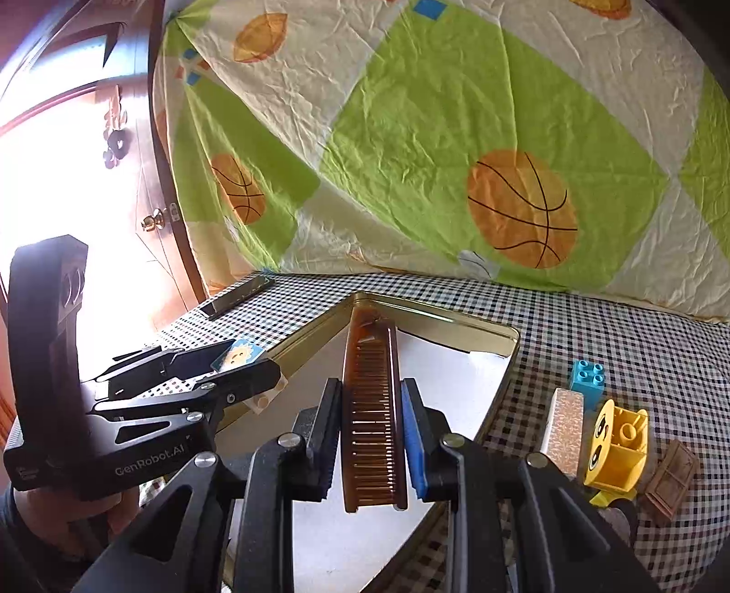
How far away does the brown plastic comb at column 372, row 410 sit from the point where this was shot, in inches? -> 4 in
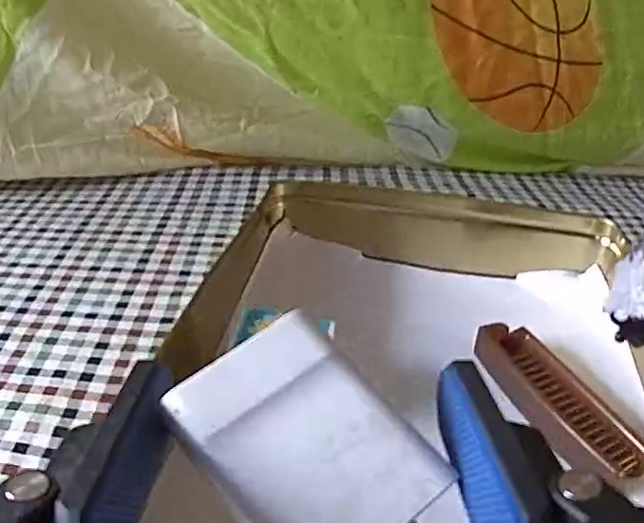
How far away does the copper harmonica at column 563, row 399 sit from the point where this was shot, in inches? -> 9 in
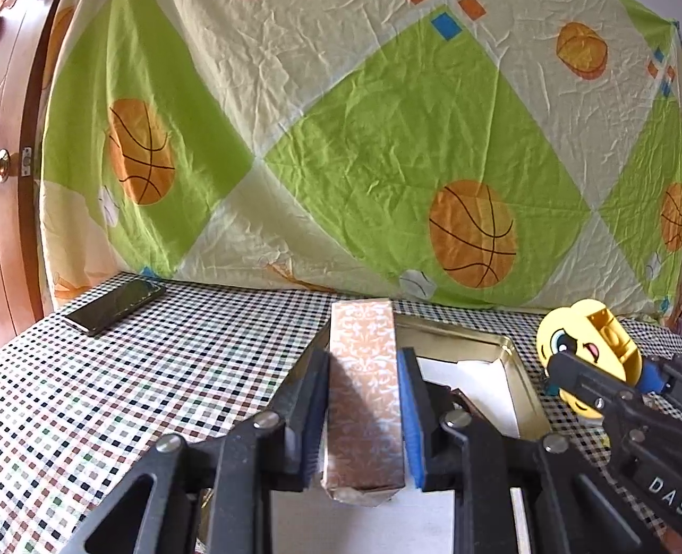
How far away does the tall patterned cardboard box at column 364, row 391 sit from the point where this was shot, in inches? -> 4 in
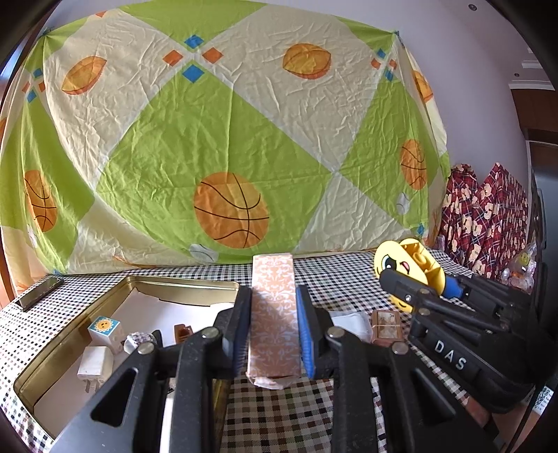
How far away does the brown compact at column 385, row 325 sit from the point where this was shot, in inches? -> 9 in
